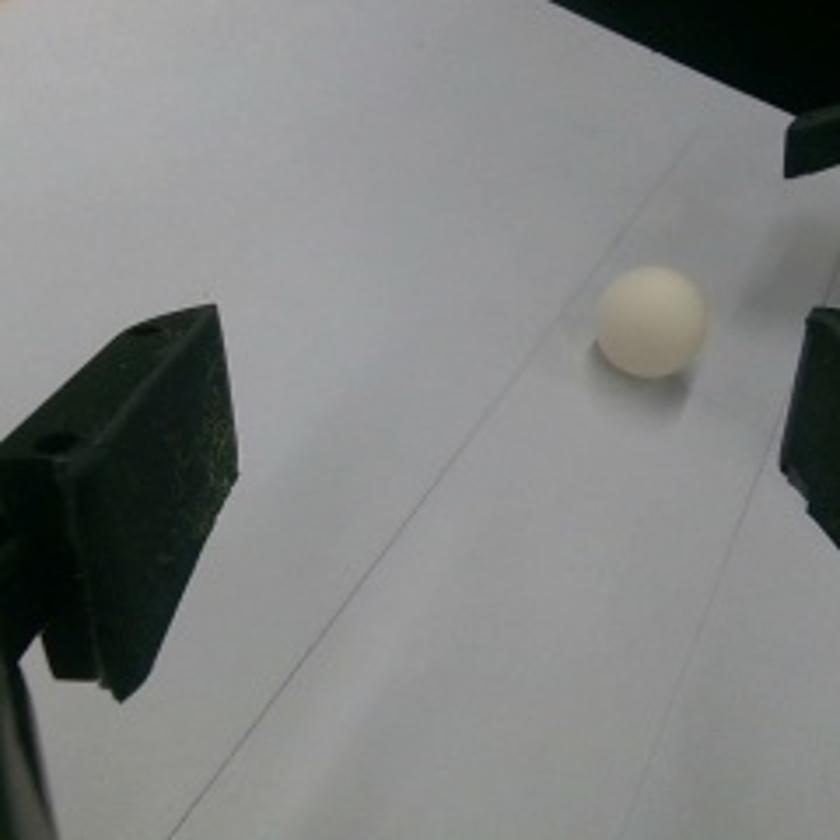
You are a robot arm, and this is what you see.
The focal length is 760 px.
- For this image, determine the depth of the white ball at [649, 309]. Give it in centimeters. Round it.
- The depth of the white ball at [649, 309] is 26 centimeters.
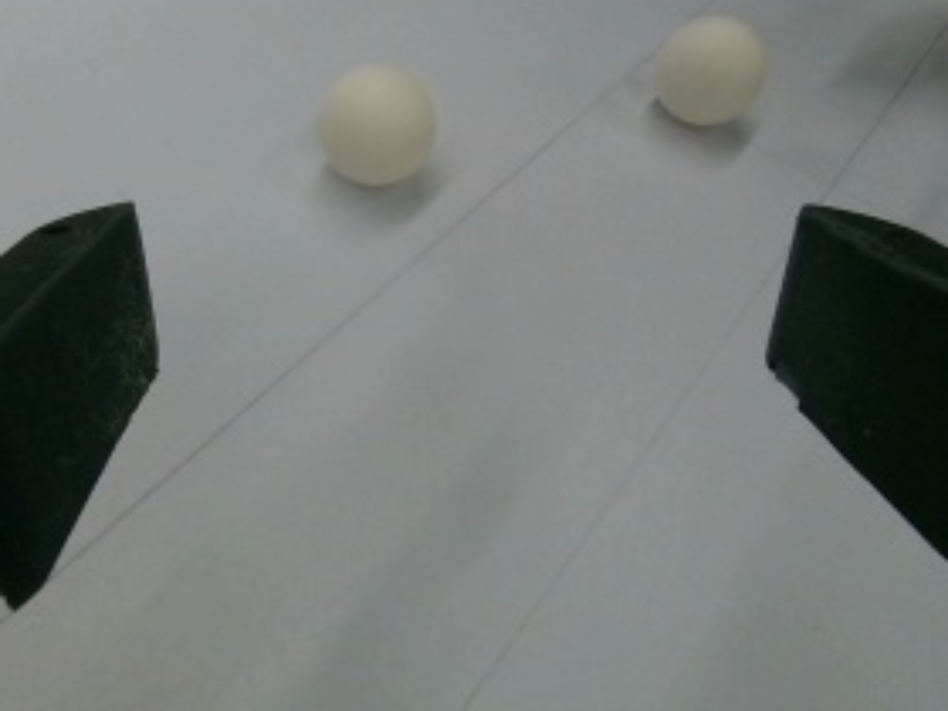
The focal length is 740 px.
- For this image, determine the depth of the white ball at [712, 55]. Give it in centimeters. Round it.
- The depth of the white ball at [712, 55] is 27 centimeters.
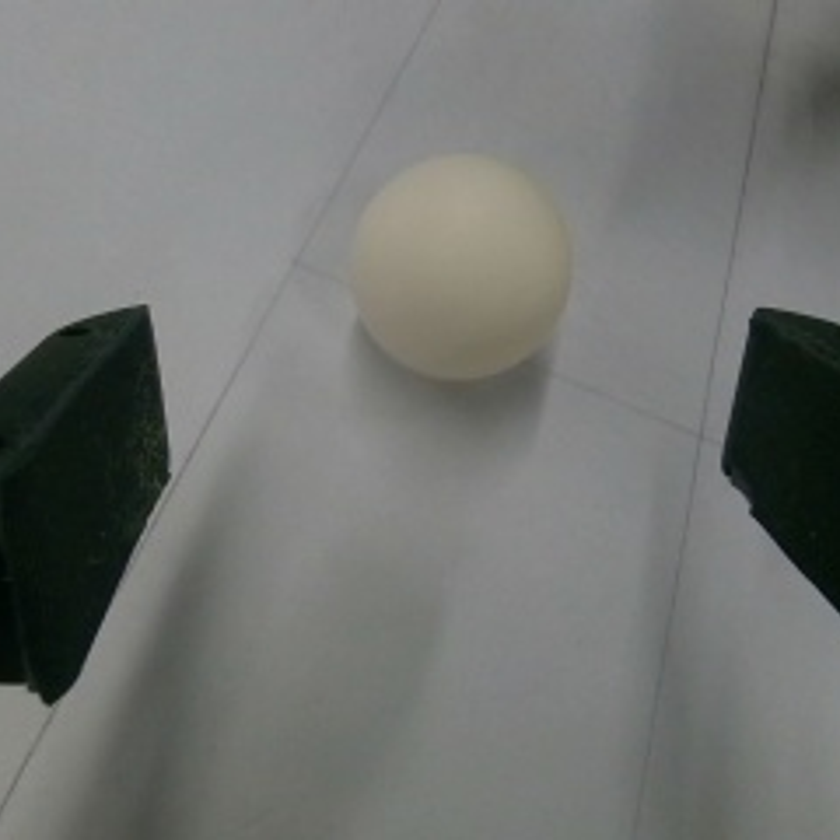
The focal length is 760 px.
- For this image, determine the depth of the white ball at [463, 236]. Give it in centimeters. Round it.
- The depth of the white ball at [463, 236] is 12 centimeters.
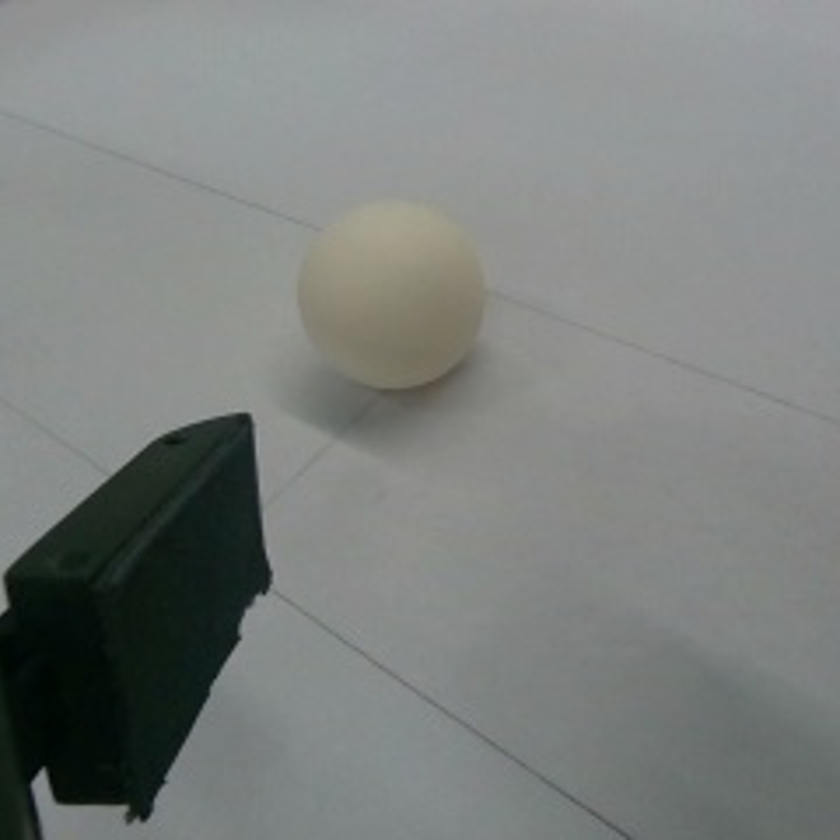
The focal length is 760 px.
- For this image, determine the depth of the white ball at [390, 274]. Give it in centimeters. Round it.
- The depth of the white ball at [390, 274] is 15 centimeters.
